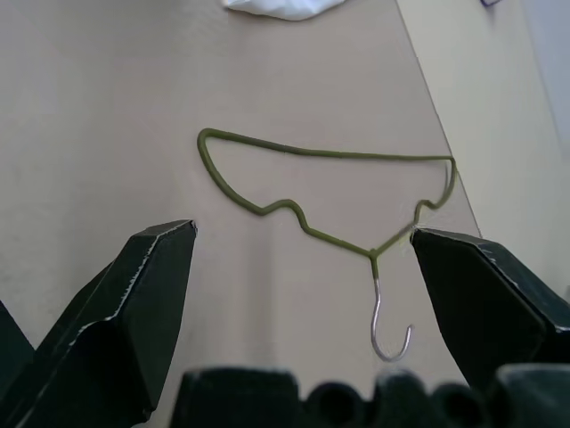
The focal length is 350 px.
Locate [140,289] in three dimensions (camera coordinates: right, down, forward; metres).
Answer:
(-0.025, 0.014, 0.063)

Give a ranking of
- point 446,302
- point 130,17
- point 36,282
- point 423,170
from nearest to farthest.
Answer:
1. point 446,302
2. point 36,282
3. point 130,17
4. point 423,170

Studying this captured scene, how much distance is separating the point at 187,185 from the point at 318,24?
0.17 metres

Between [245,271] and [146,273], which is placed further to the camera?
[245,271]

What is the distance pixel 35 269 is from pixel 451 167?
1.196 ft

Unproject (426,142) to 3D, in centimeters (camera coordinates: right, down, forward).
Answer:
(14.1, -6.9, 34.2)

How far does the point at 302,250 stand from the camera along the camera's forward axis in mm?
221

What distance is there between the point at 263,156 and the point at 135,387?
0.17 metres

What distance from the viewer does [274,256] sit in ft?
0.68

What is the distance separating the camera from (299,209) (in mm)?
224

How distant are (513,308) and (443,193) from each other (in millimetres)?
312

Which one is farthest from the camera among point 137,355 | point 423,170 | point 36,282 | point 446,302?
point 423,170

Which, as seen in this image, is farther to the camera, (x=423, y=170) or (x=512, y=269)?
(x=423, y=170)

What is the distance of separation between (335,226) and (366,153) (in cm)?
7.2

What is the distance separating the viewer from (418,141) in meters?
0.33

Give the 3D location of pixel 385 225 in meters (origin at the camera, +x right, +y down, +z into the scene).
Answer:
(0.082, 0.010, 0.277)

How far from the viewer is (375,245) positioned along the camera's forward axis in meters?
0.26

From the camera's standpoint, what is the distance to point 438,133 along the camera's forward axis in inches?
14.21

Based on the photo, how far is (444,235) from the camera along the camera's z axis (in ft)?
0.28

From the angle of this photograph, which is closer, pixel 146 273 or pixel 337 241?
pixel 146 273

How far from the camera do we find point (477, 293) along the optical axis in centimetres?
7.1

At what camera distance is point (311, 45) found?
256mm

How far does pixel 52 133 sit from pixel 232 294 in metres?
0.11
